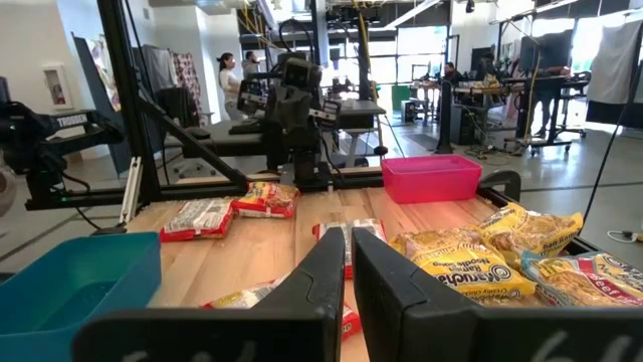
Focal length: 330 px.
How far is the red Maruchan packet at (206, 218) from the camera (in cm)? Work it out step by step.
Physical size ≈ 10.9 cm
Opposite edges: (169, 222), (233, 216)
Size in pixels = sqrt((233 - 169)^2 + (222 - 216)^2) = 64 px
Depth = focal length * physical size / size in pixels = 330 * 10.9 / 64 = 56.2 cm
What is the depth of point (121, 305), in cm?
32.9
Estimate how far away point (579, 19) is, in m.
4.323
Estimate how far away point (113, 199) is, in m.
0.740
